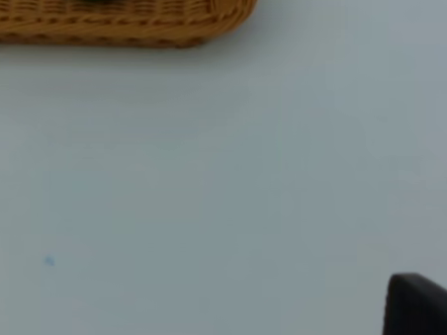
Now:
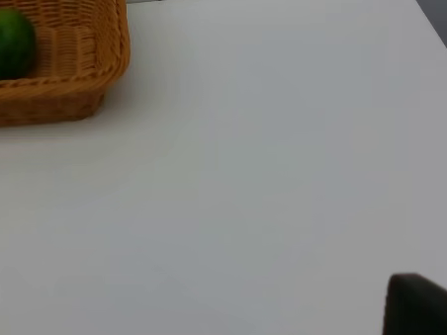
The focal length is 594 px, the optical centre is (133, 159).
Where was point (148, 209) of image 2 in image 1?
[253, 177]
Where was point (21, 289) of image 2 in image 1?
[114, 251]
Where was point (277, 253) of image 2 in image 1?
[389, 254]
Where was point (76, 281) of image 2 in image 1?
[170, 252]
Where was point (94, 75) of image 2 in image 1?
[214, 19]
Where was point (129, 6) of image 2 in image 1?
out of view
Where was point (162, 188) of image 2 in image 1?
[271, 152]
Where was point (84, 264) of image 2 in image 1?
[179, 233]
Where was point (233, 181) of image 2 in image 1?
[353, 155]
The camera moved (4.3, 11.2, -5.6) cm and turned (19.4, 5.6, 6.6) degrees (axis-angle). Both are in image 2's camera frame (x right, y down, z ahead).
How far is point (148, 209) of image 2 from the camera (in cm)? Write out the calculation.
Same point in image 1: (253, 177)
Lens distortion: small
Corrected for the turn = (253, 177) rotated by (-19.4, -5.6, -6.6) degrees = (213, 375)
Parallax in y = 375 - 209 = 166 px
Pixels from centre = 375 - 159 = 216 px
Depth = (focal length · move down - pixels from centre · move ahead) / parallax = (594 · 11.2 - 216 · (-5.6)) / 166 = (6652.8 - (-1209.6)) / 166 = 7862.4 / 166 = 47.4 cm
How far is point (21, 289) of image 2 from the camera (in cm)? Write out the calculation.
Same point in image 1: (114, 251)
Lens distortion: small
Corrected for the turn = (114, 251) rotated by (-19.4, -5.6, -6.6) degrees = (74, 484)
Parallax in y = 484 - 289 = 195 px
Pixels from centre = 484 - 159 = 325 px
Depth = (focal length · move down - pixels from centre · move ahead) / parallax = (594 · 11.2 - 325 · (-5.6)) / 195 = (6652.8 - (-1820)) / 195 = 8472.8 / 195 = 43.5 cm
